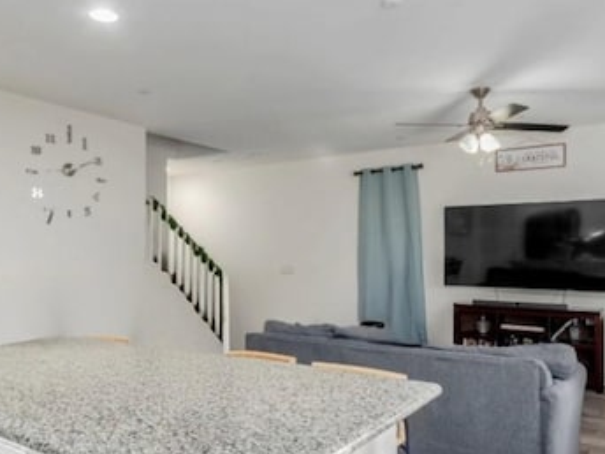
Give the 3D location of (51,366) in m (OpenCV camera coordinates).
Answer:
(-1.04, 0.58, 2.15)

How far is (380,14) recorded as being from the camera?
3115 mm

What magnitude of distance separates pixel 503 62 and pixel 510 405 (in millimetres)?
2334

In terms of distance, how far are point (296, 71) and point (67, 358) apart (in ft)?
8.60

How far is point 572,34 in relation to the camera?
136 inches

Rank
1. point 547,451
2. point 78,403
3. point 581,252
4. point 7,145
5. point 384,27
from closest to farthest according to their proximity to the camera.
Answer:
1. point 78,403
2. point 547,451
3. point 384,27
4. point 7,145
5. point 581,252

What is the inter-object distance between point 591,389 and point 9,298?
551 cm

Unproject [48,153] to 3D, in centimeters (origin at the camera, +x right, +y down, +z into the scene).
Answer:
(-226, -64, 466)

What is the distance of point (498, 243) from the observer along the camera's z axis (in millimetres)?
6117

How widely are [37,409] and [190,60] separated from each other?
9.10ft

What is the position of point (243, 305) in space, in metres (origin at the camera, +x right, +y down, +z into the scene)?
(-0.93, 1.22, 8.27)

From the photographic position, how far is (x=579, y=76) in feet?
14.0

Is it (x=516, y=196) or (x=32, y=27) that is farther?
(x=516, y=196)

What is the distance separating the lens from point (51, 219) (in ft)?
15.3

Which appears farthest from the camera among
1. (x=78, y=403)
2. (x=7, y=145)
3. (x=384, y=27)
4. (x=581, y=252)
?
(x=581, y=252)

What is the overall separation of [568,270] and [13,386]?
5.40 metres

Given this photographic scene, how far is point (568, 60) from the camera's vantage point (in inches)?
154

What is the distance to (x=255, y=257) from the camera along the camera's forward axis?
26.8 feet

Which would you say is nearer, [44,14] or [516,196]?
[44,14]

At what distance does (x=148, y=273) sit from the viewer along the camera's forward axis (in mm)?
5682

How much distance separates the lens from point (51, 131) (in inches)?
185

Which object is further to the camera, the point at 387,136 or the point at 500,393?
the point at 387,136

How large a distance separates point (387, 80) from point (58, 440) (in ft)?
11.9
